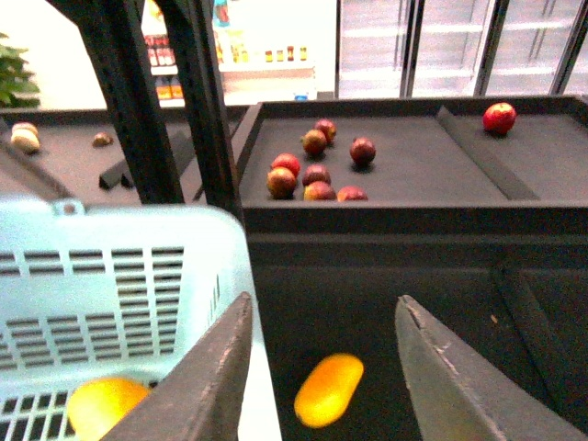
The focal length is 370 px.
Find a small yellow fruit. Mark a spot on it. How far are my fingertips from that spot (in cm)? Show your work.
Where the fingertips would meet: at (323, 307), depth ≈ 10.0 cm
Small yellow fruit: at (325, 394), depth ≈ 48.6 cm
Forward = object depth − fingertip depth = 48.6 − 10.0 = 38.6 cm
Right of the fingertips ≈ 3.4 cm
Down from the fingertips ≈ 20.4 cm
Distance = √(forward² + right² + down²) = √(38.6² + 3.4² + 20.4²) = 43.8 cm
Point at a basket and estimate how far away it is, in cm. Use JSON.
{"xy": [111, 291], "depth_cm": 32.0}
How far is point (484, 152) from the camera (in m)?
1.087
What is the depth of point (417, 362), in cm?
8.5
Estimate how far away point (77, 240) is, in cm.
28.3
